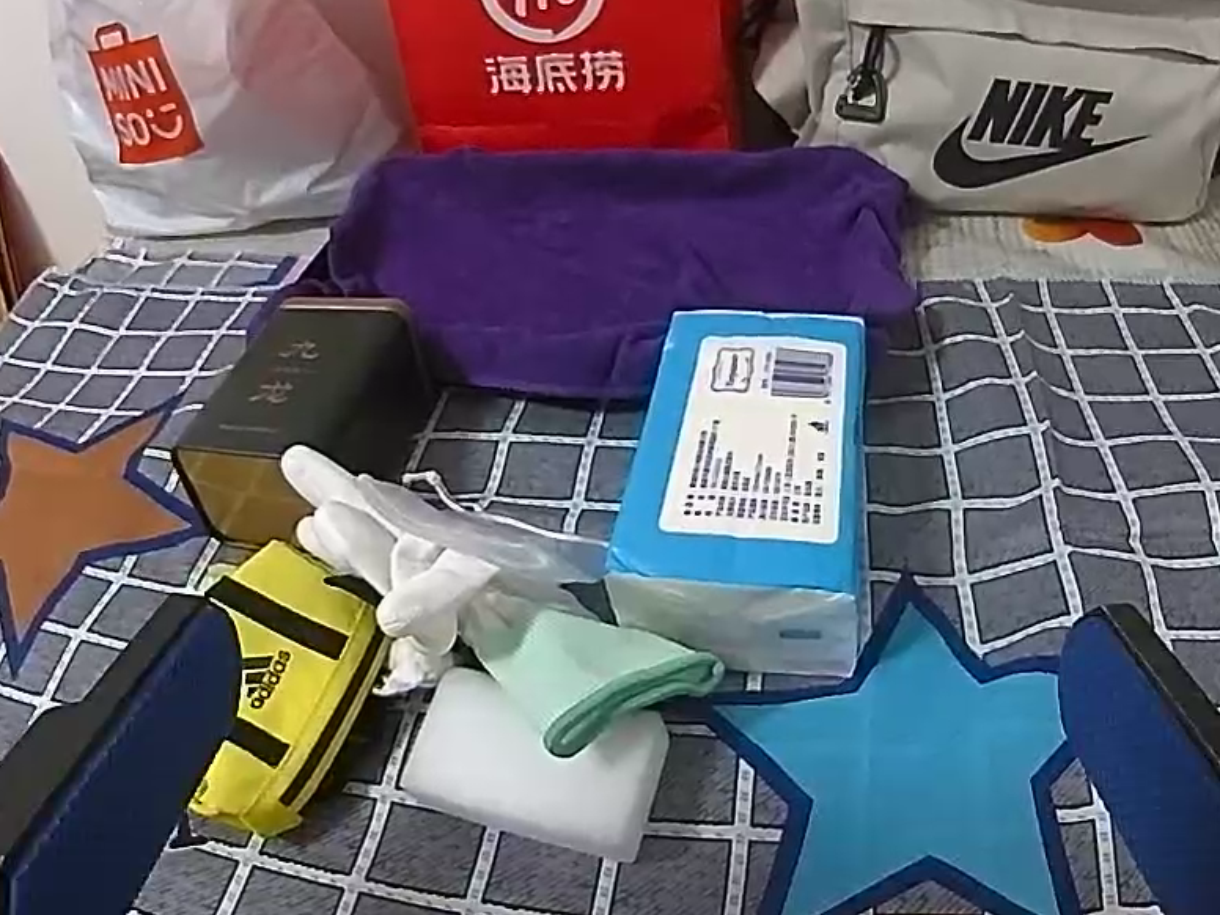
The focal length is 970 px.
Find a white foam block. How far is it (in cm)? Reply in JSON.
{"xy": [478, 758], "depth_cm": 29.5}
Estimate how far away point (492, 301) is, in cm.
56.0
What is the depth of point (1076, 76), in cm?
55.5
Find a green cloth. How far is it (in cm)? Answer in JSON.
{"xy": [574, 673], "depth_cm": 29.6}
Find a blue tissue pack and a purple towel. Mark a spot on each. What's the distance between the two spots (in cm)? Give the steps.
Blue tissue pack: at (741, 532), depth ≈ 33.6 cm
Purple towel: at (540, 269), depth ≈ 58.3 cm
Difference in the image plane ≈ 14.6 cm
Depth difference = 58.3 - 33.6 = 24.7 cm
Straight-line distance = sqrt(difference in the image plane^2 + depth difference^2) = sqrt(14.6^2 + 24.7^2) = 28.7 cm
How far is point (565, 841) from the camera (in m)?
0.288
